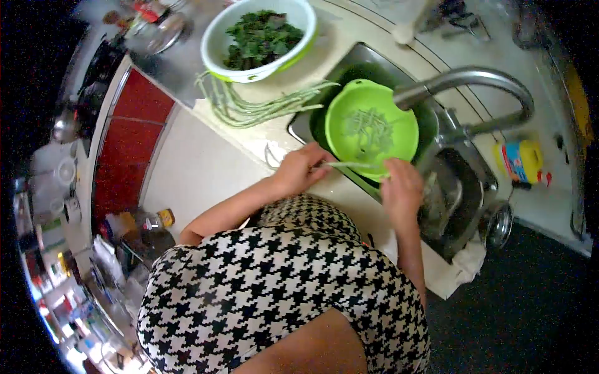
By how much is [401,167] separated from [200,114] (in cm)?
58.1

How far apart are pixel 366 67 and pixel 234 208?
560mm

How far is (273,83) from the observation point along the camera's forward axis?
47.1 cm

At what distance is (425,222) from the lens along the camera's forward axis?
48.6 cm

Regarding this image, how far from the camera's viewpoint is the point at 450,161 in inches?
18.81

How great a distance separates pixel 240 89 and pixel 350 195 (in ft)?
1.432

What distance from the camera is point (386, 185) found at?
13.06 inches

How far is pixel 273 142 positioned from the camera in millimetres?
496

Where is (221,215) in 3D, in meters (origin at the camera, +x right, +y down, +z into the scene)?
(-0.152, 0.047, 0.321)

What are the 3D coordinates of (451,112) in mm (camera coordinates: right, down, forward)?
(418, -222, 394)

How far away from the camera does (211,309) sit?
5.75 inches

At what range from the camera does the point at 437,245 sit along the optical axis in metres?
0.489

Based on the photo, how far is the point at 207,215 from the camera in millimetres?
324

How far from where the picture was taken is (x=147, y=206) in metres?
1.403

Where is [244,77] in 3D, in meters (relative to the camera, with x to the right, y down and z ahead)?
(-0.144, -0.264, 0.377)
